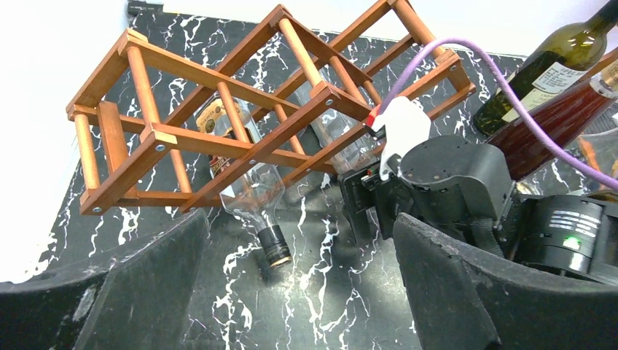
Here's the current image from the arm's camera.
the rack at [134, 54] L-R distance from jaws = Left by 15.5 cm.
the glossy brown wine bottle at [565, 114] approach-axis distance ahead of gripper = 19.0 cm.
left/right shift for the glossy brown wine bottle at [565, 114] = Right by 29.0 cm.
the rack camera depth = 29.1 cm.
